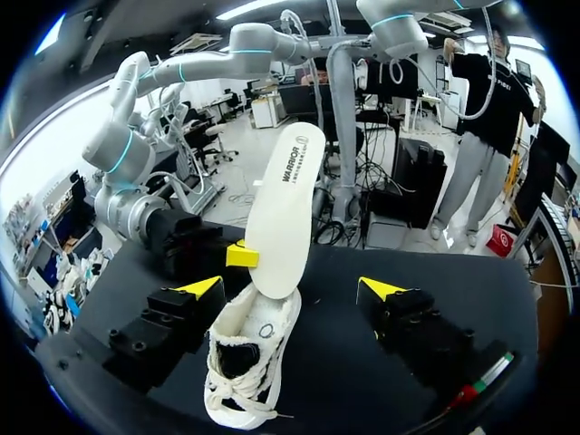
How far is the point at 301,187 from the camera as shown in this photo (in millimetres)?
239

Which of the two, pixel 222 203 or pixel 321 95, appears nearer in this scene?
pixel 321 95

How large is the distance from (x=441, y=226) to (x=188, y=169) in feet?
7.981

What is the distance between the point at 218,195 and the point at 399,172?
70.59 inches

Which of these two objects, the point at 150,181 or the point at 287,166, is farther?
the point at 150,181

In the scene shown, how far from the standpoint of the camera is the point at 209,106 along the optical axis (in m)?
4.703

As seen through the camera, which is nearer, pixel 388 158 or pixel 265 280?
pixel 265 280

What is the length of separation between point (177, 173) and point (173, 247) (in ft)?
5.823

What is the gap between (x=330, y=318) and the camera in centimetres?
25.6

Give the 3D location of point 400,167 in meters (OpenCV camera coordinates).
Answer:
(0.810, -0.343, 1.243)

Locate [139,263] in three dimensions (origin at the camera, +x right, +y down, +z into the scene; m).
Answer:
(-0.411, 0.136, 0.382)

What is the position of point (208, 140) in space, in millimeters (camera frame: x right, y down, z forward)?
(-1193, -1052, 2438)

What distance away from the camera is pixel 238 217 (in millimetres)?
1683

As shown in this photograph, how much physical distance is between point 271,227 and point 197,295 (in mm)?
164

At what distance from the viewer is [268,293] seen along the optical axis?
0.233 m

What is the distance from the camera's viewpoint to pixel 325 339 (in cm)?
23.2

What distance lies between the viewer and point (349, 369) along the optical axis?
0.621 feet

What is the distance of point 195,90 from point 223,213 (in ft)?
15.434

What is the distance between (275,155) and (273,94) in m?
4.026

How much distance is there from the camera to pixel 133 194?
0.254m

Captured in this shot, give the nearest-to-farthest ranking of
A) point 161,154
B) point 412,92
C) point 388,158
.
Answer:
point 412,92 → point 161,154 → point 388,158

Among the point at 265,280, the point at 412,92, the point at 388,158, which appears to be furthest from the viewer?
the point at 388,158

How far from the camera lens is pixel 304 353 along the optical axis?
0.219 metres
